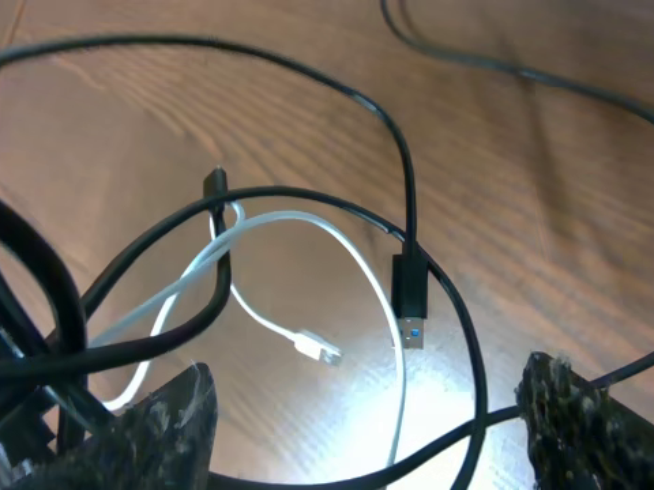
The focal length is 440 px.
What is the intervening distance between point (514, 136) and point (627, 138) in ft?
0.205

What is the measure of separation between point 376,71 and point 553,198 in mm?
163

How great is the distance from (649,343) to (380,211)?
18.0 cm

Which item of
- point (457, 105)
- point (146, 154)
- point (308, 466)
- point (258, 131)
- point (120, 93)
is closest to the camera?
point (457, 105)

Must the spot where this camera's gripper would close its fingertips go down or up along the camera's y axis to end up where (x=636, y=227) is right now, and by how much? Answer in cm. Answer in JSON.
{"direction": "up", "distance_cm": 4.4}

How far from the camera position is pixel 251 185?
38.8cm

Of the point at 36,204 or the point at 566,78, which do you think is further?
the point at 36,204

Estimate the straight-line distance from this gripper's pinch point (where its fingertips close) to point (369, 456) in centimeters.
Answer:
23.5

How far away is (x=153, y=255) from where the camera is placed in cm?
44.9

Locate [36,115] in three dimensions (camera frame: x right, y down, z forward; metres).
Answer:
(-0.387, -0.174, 0.612)

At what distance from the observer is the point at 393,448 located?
0.292 metres

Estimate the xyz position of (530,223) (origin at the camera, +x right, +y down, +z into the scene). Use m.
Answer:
(0.125, -0.013, 0.262)

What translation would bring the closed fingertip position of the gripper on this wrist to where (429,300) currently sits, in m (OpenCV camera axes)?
(0.062, 0.002, 0.196)

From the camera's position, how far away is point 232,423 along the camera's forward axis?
14.57 inches

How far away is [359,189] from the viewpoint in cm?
33.0

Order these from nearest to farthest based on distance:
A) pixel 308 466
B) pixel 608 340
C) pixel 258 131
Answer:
1. pixel 608 340
2. pixel 308 466
3. pixel 258 131

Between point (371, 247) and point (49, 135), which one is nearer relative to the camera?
point (371, 247)

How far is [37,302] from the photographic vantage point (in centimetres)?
55.0

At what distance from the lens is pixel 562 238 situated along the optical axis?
25.1 cm

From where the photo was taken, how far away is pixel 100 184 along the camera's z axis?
1.682ft

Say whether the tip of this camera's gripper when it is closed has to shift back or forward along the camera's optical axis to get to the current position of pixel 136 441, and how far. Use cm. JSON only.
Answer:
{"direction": "back", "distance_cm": 2.3}

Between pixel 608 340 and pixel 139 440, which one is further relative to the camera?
pixel 608 340

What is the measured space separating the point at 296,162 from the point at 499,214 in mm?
169

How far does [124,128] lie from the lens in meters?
0.500

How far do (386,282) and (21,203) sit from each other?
53.9 centimetres

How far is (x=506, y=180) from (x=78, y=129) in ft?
1.665

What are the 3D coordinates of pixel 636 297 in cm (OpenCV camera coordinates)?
(16.8, 2.9, 22.8)
